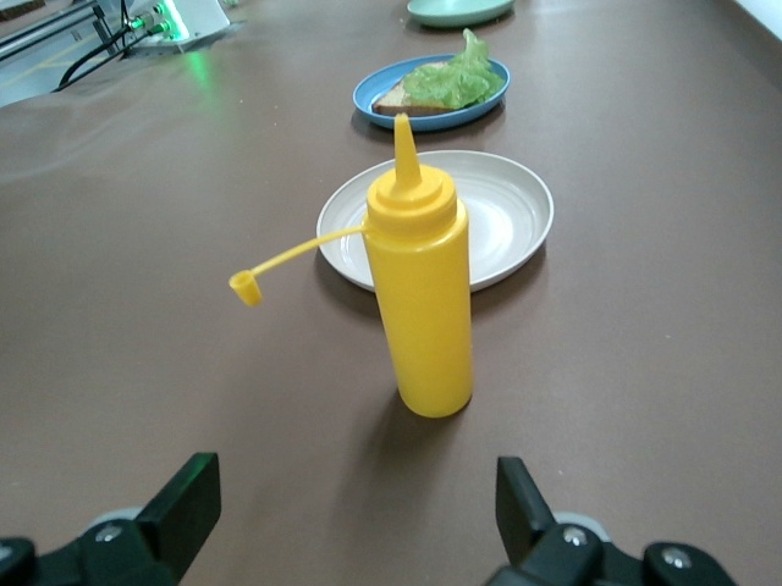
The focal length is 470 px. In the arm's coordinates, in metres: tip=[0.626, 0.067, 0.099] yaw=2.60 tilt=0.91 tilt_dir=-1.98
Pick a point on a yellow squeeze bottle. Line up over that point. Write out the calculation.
Yellow squeeze bottle: at (413, 226)
Going straight down, the gripper lands at: (406, 557)
Offset right in the image ≈ 0.026 m
Offset up in the image ≈ 0.082 m
Image right, in the arm's axes = (cos(yaw), sin(yaw)) = (cos(2.60), sin(2.60)) = (-0.857, 0.516)
Image up, in the arm's axes = (-sin(yaw), cos(yaw)) = (-0.516, -0.857)
Move = offset right · image right + offset up · image up = 0.026 · (-0.857, 0.516) + 0.082 · (-0.516, -0.857) = (-0.065, -0.057) m
Goal = tip + move = (0.626, 0.067) + (-0.065, -0.057) = (0.561, 0.010) m
Distance to move = √((-0.065)² + (-0.057)²) = 0.086 m
Lined up before moving (within 0.02 m)? 0.086 ≥ 0.02, so no
